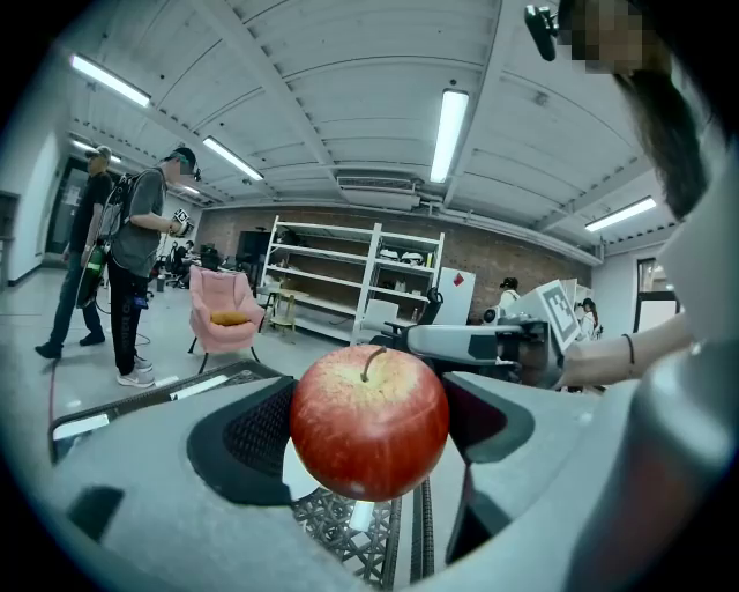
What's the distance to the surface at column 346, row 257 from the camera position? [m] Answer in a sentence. Seen from the camera, the surface at column 346, row 257 lies at a depth of 2.82 meters.
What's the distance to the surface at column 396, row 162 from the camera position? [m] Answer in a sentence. Seen from the camera, the surface at column 396, row 162 lies at a depth of 2.28 meters.
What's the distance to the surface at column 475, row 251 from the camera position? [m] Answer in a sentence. Seen from the camera, the surface at column 475, row 251 lies at a depth of 2.95 meters.
